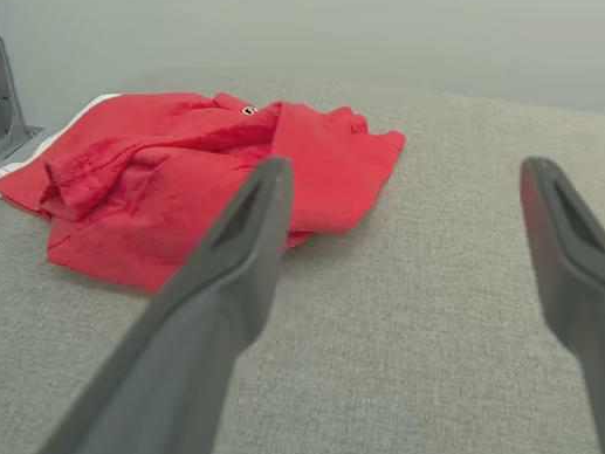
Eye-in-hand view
**depth from camera for the surface at (207, 294)
Give it in inches.**
3.1 inches.

**Range to the surface at (364, 323), in inches?**
11.1 inches.

**What's the distance to the surface at (247, 426) from the camera position, in inches?**
9.7 inches.

**How far off is the surface at (384, 275) from whoever took this picture, in inches?**
11.9 inches.

**Please verify whether the lens is less than 20 inches from the surface at (132, 60).**
Nope.

**Report the depth value at the surface at (114, 50). Give it in inches.**
34.4 inches.

**At what distance from the camera does the surface at (236, 300) appear, in inches?**
3.3 inches.

**Measure the surface at (236, 300) to the surface at (247, 426), straight line. Give it in inches.**
7.0 inches.

